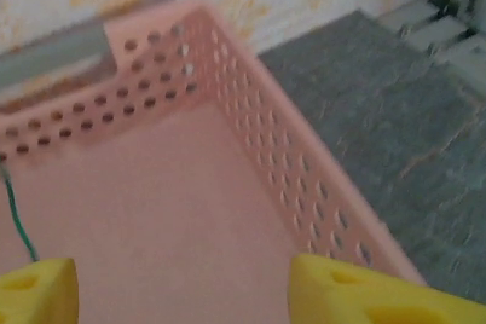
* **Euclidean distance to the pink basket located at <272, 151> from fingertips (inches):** 5.9
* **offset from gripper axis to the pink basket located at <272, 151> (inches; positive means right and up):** 1.8, -2.1
